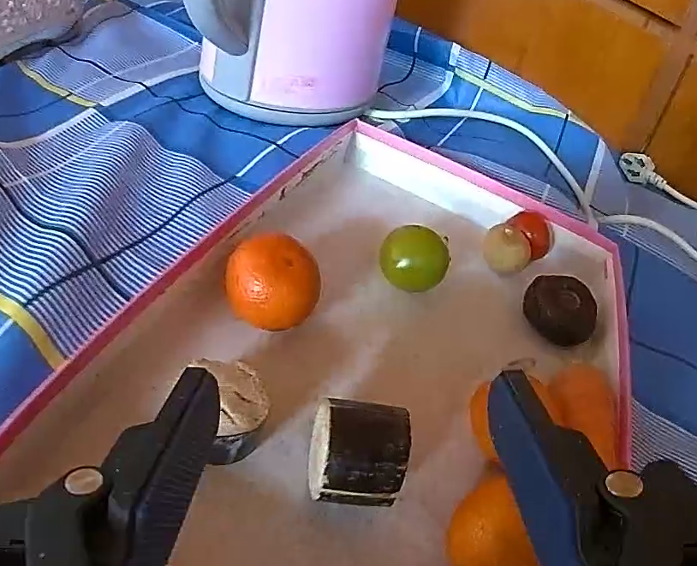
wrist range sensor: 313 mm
Find the distance between the green fruit at 414,259 and the point at 354,55. (Unit: centimetres) Digits only.
17.8

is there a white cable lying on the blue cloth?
yes, a white cable runs across the cloth.

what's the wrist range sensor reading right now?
313 mm

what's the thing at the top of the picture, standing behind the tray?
it looks like a pink and grey electric kettle.

Along the camera's optical axis, how much farther is the red tomato at 533,233 than the dark round fruit at 560,310, in centimetres? Digits only.
4.2

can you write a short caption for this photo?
a robot gripper reaches over a pink-edged tray of fruit and veg on a blue patterned cloth.

